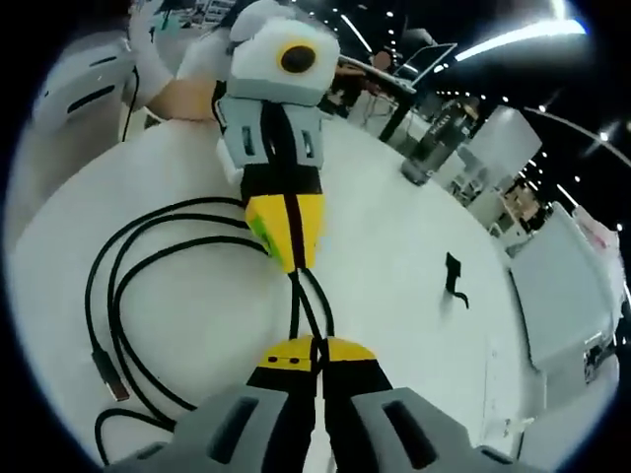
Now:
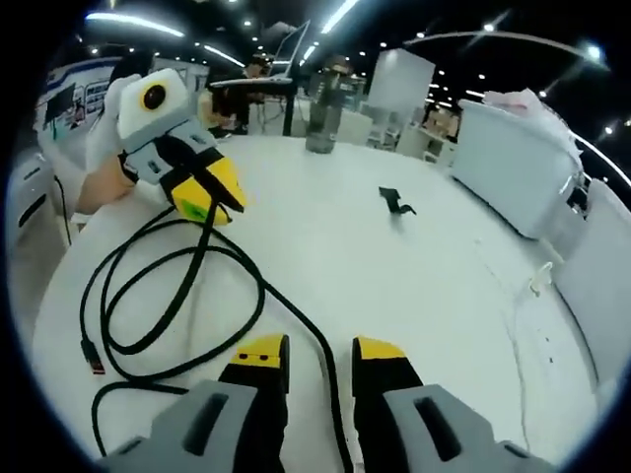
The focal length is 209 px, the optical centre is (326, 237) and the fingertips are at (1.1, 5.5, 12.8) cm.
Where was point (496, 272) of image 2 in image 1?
[489, 392]
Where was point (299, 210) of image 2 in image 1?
[368, 242]
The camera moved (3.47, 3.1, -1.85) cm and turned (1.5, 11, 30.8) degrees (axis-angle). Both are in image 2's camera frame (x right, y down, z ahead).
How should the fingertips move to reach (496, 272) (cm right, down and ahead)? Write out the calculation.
In image 1: (489, 392)
Lens distortion: too large to triangulate
Depth ~ 22.4 cm
Right of the camera ~ 24.6 cm
Down from the camera ~ 5.1 cm
From the fingertips = (right, down, depth) - fingertips = (24.6, 5.1, 22.4) - (1.1, 5.5, 12.8) = (23.5, -0.4, 9.6) cm
Would closing now pinch that exact spot? no
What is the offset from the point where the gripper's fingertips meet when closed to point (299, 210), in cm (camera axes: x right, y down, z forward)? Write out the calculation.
In image 1: (368, 242)
Lens distortion: small
Without the rotation = (368, 242) rotated by (-1.5, -11, -30.8) degrees = (327, 236)
Shift in x = 327 - 299 = 28 px
Pixels from centre = 327 - 326 = 1 px
Depth = (focal length * move right - pixels from centre * move ahead) / shift = (209 * 3.47 - 1 * (-1.85)) / 28 = (725.23 - (-1.85)) / 28 = 727.08 / 28 = 26.0 cm
Right of the camera = (x - centre x) * depth / focal length = (299 - 326) * 26.0 / 209 = -3.4 cm
Down from the camera = (y - centre y) * depth / focal length = (210 - 237) * 26.0 / 209 = -3.4 cm
From the fingertips = (right, down, depth) - fingertips = (-3.4, -3.4, 26.0) - (1.1, 5.5, 12.8) = (-4.5, -8.9, 13.2) cm
Would closing now pinch that exact spot? no
